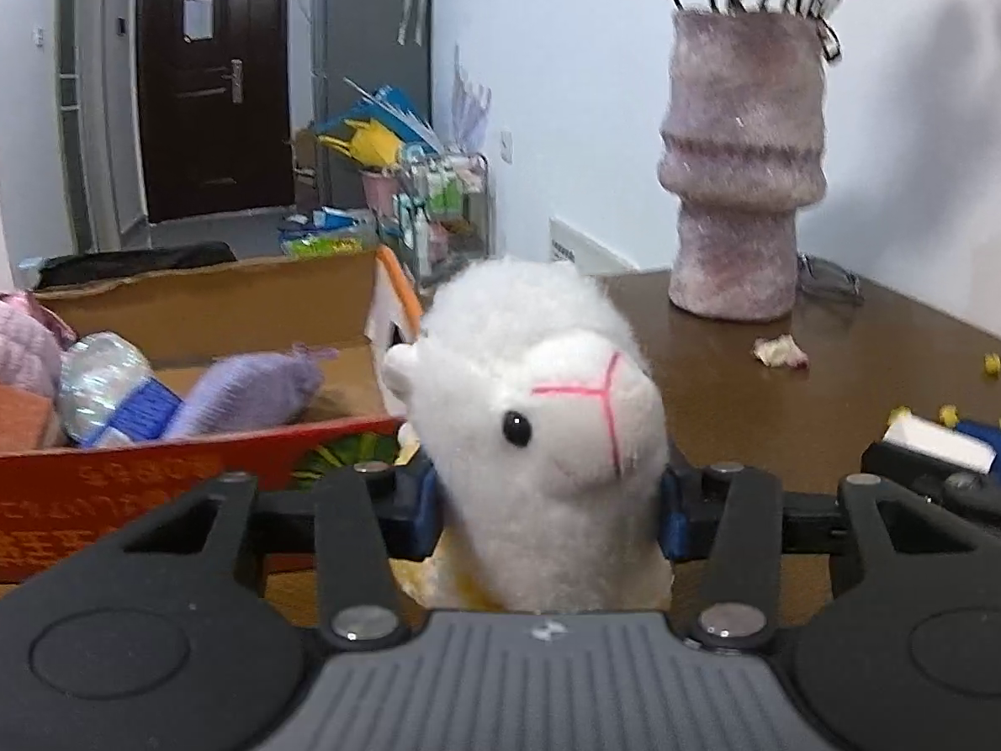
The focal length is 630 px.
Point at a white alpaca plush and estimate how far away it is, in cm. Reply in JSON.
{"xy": [533, 404], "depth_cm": 10.2}
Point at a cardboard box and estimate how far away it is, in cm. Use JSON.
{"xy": [336, 294], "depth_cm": 41.6}
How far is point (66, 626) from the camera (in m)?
0.045
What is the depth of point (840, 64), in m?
0.603
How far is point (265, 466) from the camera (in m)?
0.201
